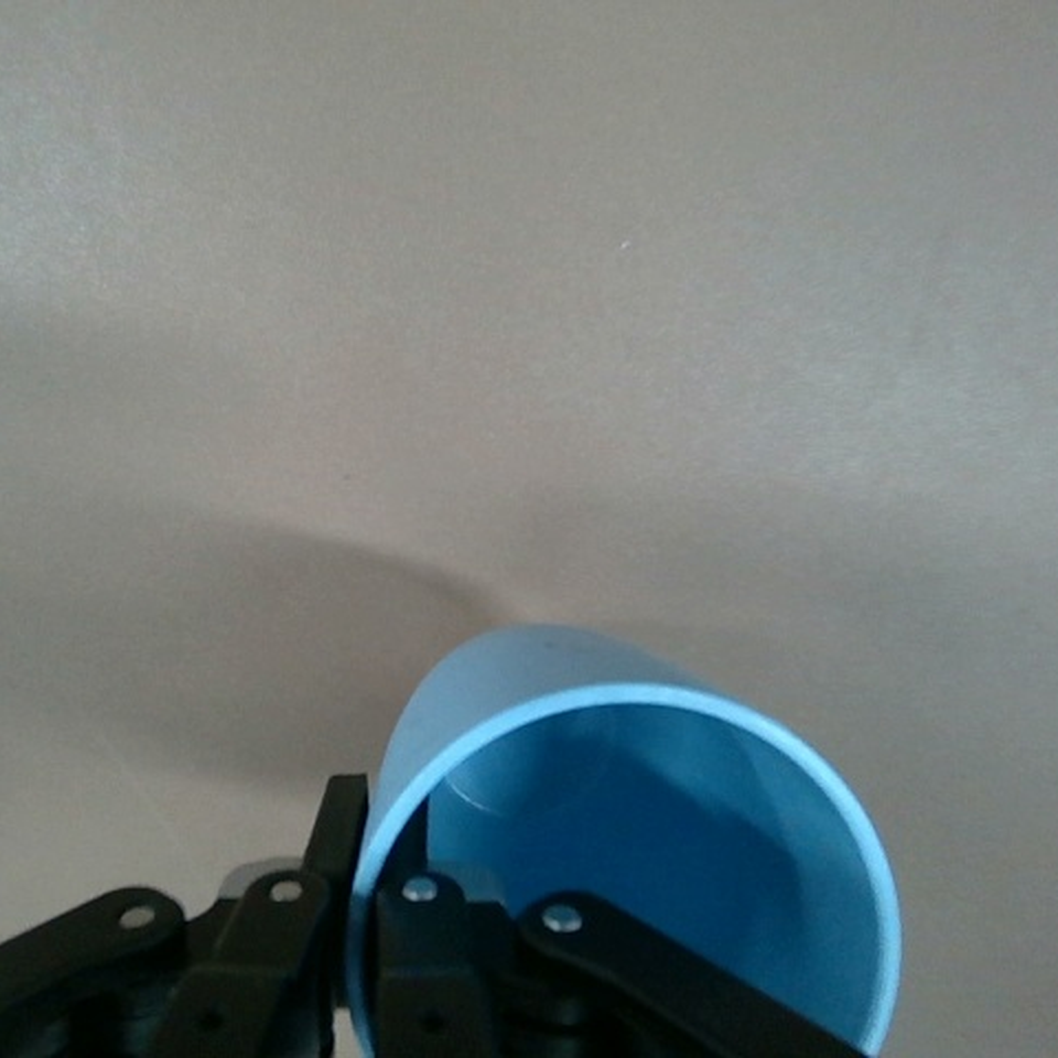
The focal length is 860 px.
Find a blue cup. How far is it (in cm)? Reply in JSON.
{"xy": [576, 761], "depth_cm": 21.9}
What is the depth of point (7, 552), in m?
0.234
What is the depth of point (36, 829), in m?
0.250
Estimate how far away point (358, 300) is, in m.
0.223
